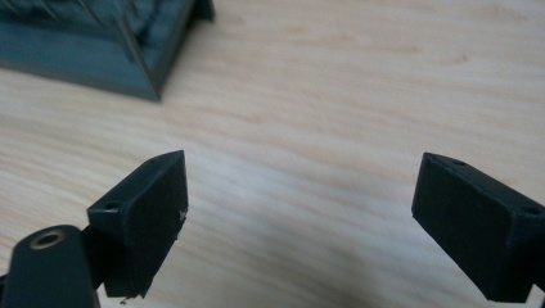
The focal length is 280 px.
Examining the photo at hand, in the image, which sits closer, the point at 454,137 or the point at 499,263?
the point at 499,263

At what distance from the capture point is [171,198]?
0.081 m

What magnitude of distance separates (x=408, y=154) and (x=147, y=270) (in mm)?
137

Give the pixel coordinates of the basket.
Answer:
(129,58)

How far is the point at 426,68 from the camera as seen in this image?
7.40 inches

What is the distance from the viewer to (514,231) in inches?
2.39

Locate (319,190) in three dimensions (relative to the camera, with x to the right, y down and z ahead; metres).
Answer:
(0.024, 0.019, 0.142)

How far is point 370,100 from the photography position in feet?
0.569

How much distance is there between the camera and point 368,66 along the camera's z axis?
0.627 feet

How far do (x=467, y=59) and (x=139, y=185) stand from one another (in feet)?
0.725

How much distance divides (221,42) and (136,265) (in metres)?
0.181

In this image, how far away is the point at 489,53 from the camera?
0.640ft

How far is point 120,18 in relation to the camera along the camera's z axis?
0.456ft

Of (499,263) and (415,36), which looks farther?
(415,36)

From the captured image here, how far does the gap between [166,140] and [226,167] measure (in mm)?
41

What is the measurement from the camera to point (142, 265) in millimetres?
67

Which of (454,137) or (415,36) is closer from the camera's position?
(454,137)

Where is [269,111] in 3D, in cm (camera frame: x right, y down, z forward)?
(-0.2, -2.6, 17.1)
